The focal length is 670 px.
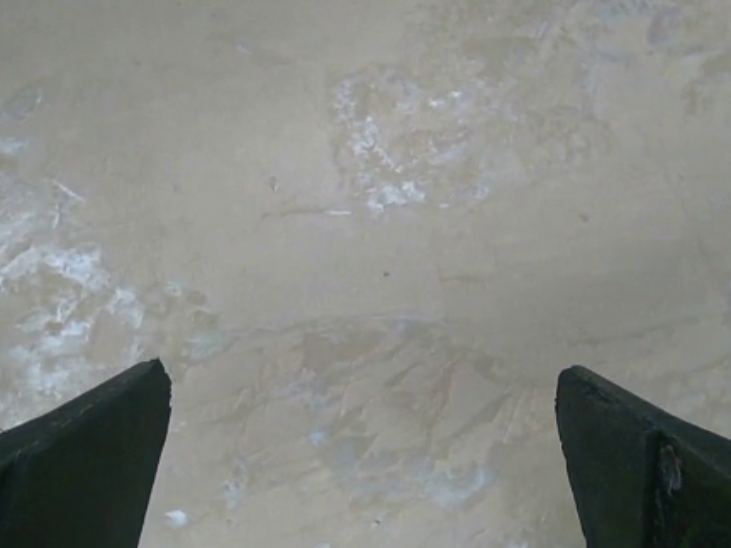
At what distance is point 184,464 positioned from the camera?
12.45 inches

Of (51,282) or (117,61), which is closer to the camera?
(51,282)

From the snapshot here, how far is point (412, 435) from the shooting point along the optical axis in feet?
1.061

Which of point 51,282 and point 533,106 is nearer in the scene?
point 51,282

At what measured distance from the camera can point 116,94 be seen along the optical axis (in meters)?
0.346

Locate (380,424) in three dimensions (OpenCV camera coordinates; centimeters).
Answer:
(0.7, 7.4, 32.3)

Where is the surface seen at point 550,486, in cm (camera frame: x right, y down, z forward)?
(9.1, 10.5, 32.2)

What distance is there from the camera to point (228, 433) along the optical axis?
0.320 m

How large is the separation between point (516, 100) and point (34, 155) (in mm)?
249

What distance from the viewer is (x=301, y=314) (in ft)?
1.085

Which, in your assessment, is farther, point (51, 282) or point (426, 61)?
point (426, 61)

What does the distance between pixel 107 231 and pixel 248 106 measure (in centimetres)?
9.6

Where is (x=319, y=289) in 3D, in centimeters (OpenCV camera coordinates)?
(-2.3, 0.8, 33.3)

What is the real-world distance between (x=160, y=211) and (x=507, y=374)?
0.631ft

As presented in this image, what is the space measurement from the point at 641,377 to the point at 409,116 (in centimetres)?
17.9

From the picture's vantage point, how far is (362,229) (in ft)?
1.114

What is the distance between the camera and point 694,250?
34.6 cm

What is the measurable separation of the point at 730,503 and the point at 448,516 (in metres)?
0.255

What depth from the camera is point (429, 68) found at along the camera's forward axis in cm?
35.6

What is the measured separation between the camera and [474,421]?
326mm

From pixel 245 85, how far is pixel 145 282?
11.3cm
